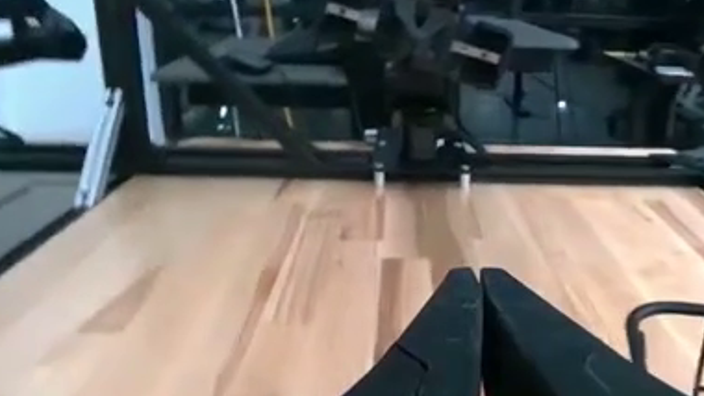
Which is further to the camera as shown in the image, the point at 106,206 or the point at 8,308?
the point at 106,206

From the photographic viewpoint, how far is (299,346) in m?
0.427

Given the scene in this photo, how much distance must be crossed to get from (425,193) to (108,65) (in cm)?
39.7

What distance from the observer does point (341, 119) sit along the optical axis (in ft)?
3.742

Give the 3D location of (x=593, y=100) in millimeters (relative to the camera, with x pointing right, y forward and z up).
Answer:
(1392, 3302, 560)

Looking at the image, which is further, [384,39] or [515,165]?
[515,165]

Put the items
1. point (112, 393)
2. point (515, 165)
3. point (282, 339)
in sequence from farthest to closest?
point (515, 165) > point (282, 339) > point (112, 393)

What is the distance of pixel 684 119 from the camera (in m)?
3.373

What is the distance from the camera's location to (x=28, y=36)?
2.569 feet

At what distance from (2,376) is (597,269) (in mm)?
456

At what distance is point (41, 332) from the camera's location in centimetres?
45.2

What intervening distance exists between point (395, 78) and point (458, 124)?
0.110m

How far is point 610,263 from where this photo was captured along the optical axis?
533 mm

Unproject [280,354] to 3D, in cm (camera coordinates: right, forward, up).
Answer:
(-4.6, 41.9, -10.6)

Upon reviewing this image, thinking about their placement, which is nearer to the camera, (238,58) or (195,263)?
(195,263)

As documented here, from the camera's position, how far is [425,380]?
0.212 feet

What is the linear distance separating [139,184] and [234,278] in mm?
281

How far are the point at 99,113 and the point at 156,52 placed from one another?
0.109 m

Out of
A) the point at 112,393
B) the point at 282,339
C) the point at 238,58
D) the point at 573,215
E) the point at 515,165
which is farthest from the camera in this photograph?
the point at 238,58

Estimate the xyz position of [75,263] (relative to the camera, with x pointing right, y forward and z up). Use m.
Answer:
(-0.236, 0.554, -0.057)

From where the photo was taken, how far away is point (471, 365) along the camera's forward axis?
6.8cm

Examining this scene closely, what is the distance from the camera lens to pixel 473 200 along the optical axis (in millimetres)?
683

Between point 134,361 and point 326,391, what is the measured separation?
0.133 meters
